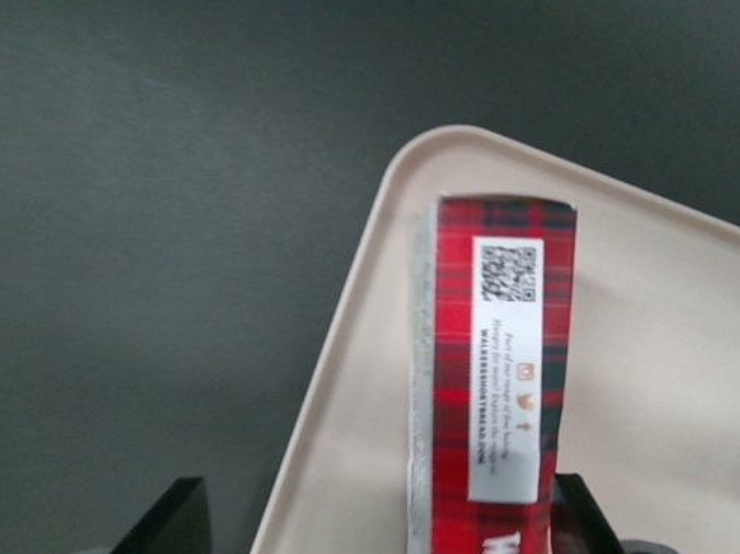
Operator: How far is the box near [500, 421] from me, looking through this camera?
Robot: about 14.1 cm
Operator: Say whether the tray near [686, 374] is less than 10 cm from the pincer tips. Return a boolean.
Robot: false
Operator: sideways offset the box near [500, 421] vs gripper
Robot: 3.2 cm to the right
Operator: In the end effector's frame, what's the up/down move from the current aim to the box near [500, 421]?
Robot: 2.4 cm up
